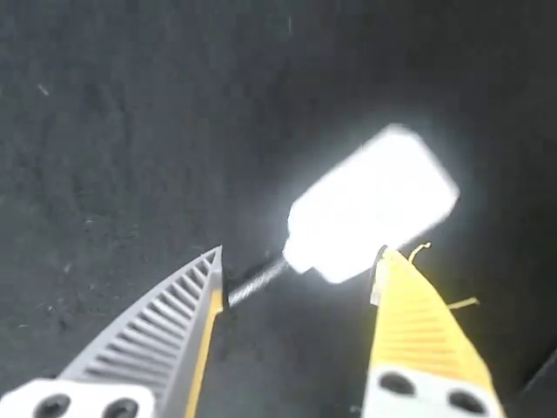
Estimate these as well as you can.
Q: What's the distance to the spot at pixel (278, 25) from the camera position?
A) 213 mm
B) 78 mm
C) 129 mm
D) 47 mm
A: C
Q: Work out how far the spot at pixel (150, 98) is from the camera's viewpoint.
A) 135 mm
B) 246 mm
C) 446 mm
A: A
Q: What's the depth of the spot at pixel (88, 60) in this frame?
A) 132 mm
B) 71 mm
C) 38 mm
A: A
